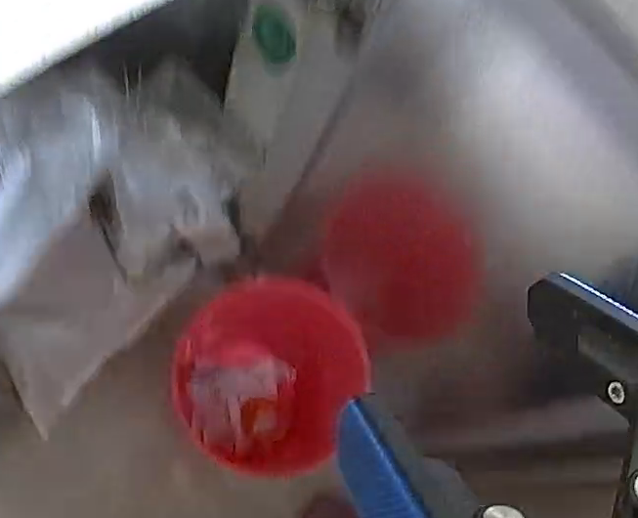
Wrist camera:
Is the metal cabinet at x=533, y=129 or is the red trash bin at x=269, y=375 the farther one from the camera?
red trash bin
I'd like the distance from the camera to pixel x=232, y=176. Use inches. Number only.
25.7
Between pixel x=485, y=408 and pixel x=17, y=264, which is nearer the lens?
pixel x=17, y=264
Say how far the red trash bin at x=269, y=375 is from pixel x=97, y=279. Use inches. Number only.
11.7
